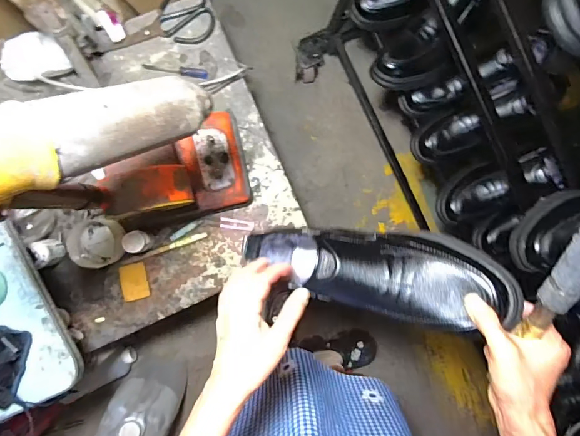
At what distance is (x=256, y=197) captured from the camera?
750 millimetres

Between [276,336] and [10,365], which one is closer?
[276,336]

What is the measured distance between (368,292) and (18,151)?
321 millimetres

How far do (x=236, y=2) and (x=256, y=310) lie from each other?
1077 millimetres

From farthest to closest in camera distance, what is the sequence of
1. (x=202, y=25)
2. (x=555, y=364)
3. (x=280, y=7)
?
(x=280, y=7) > (x=202, y=25) > (x=555, y=364)

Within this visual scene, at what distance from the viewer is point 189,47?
28.39 inches

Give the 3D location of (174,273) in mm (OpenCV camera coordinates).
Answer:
(-235, 113, 747)

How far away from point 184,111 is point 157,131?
0.125ft

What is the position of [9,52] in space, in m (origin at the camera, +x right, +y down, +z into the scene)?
(-0.456, -0.269, 0.599)

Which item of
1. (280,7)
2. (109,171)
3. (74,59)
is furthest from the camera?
(280,7)

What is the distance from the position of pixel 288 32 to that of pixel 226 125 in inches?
22.71

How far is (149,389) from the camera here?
2.957 ft

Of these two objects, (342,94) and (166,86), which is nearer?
(166,86)

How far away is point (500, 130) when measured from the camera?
736 mm

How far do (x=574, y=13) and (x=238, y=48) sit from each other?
0.960 meters

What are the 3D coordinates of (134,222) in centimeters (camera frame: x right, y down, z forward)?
(-29.5, 0.9, 69.7)

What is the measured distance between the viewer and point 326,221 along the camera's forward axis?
45.43 inches

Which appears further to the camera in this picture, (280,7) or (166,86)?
(280,7)

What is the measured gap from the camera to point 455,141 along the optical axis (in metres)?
0.787

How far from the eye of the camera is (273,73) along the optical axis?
44.57 inches

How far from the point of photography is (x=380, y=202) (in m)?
1.187

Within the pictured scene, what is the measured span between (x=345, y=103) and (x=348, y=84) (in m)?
0.057

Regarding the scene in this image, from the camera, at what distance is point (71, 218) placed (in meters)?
0.706
